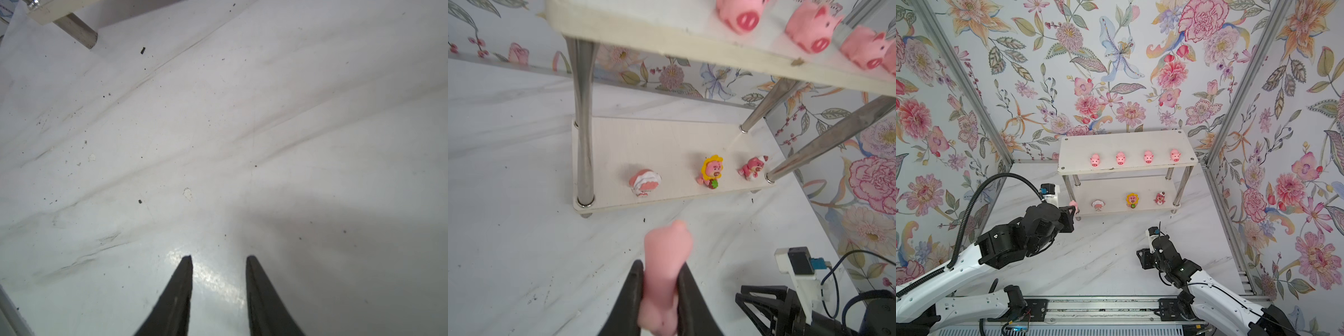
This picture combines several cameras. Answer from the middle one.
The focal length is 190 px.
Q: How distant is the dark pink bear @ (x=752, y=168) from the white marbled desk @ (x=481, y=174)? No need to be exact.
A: 56 centimeters
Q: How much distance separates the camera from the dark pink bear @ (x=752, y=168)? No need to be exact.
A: 46 centimeters
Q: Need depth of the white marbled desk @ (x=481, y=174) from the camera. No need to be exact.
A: 33 centimeters
